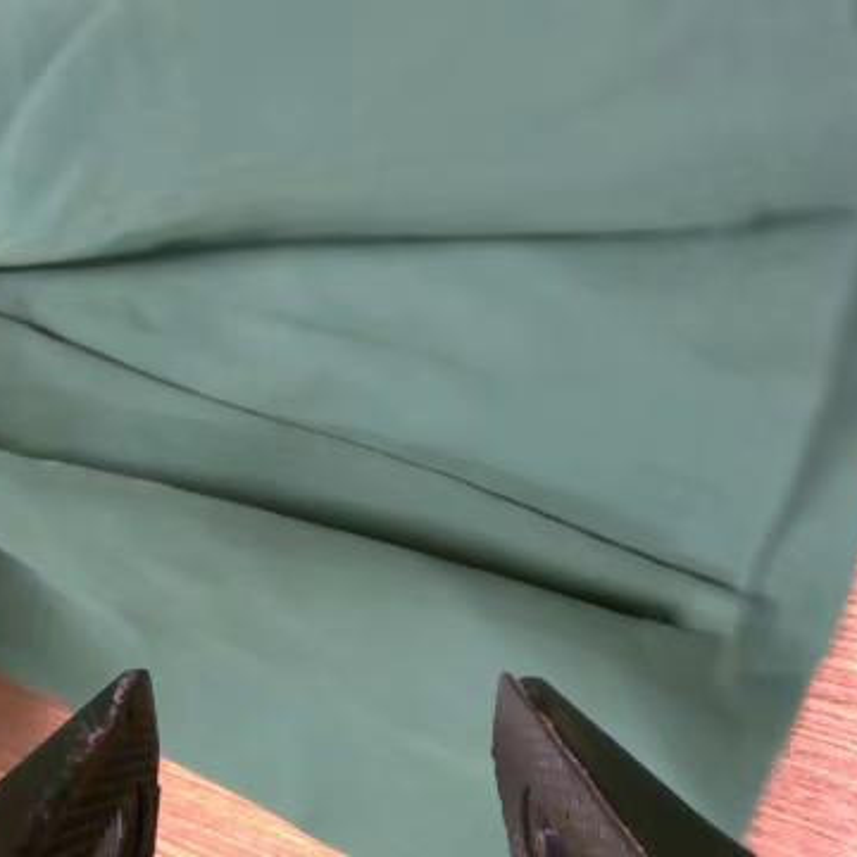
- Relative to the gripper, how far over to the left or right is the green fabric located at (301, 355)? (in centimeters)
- left: 1.5 cm
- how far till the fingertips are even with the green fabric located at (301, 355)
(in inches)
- 6.0 in
